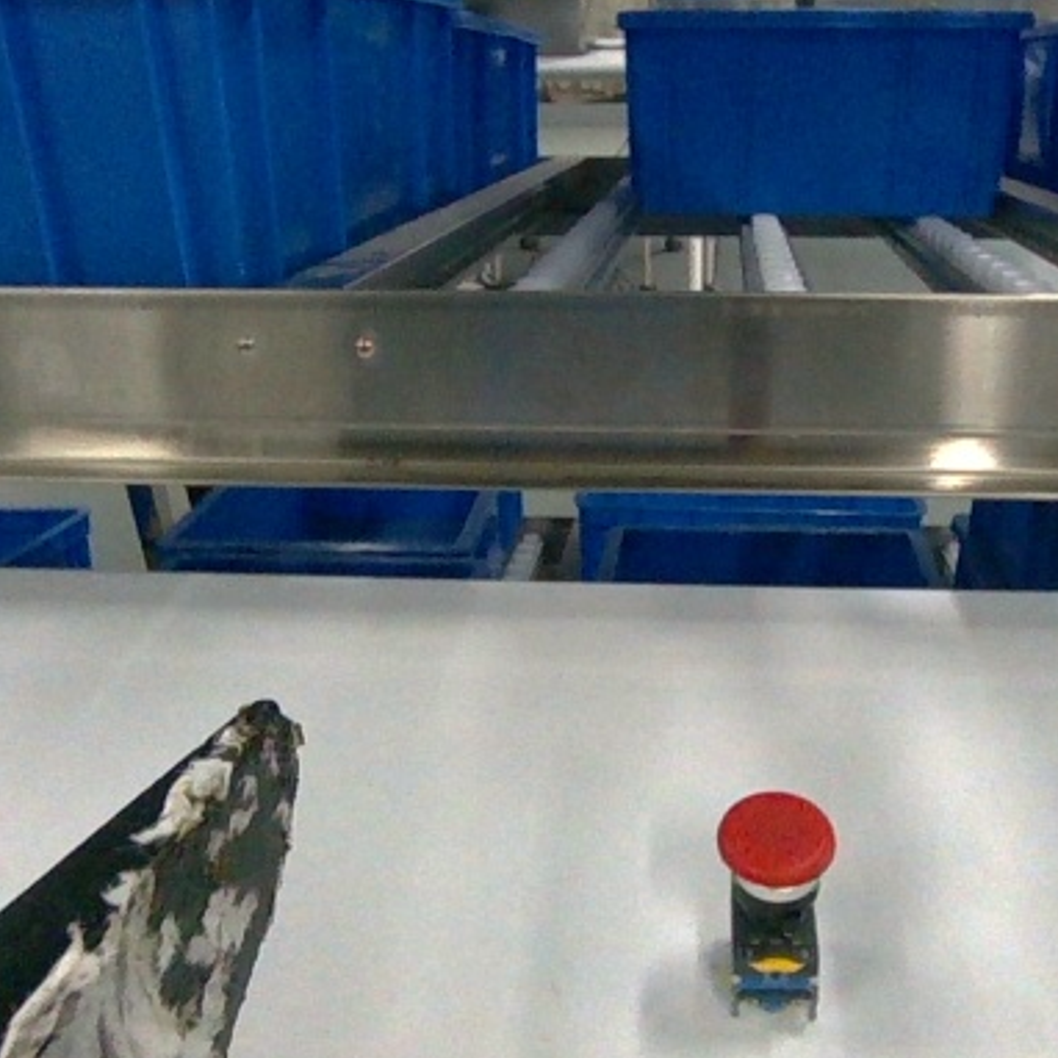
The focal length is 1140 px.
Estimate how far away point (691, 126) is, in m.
0.94
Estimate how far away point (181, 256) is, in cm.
51.6
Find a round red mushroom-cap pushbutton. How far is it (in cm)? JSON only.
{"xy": [779, 837], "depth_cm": 36.3}
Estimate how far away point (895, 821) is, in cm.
46.6
